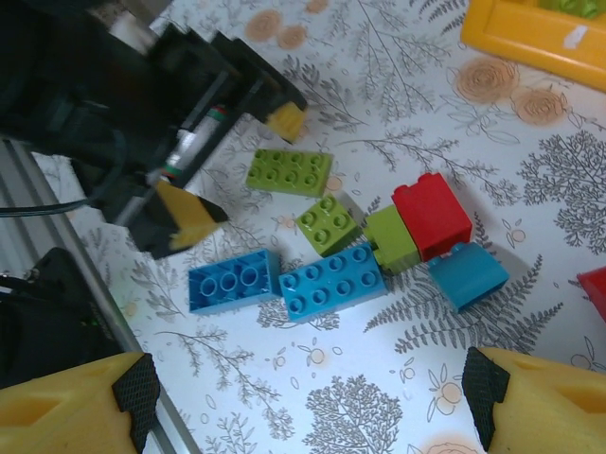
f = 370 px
If the blue lego at (470, 273) is nudged a bit to the left in the camera view, does the horizontal gap between it and the blue brick at (344, 279) shrink?
Yes.
For a person facing the camera, which one is on their right, the blue lego at (470, 273) or the blue brick at (344, 279)?
The blue brick.
If the small red square plastic brick at (438, 224) slid a bit leftward in the camera's view, would the room between it and the gripper become larger or smaller?
Smaller.
